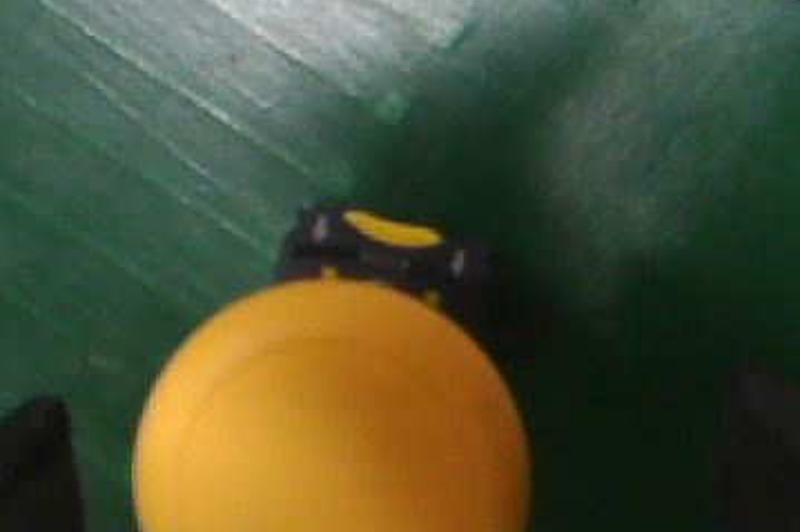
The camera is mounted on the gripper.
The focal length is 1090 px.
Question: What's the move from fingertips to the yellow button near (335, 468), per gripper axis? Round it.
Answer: left by 0.01m, then up by 0.01m, then back by 0.01m

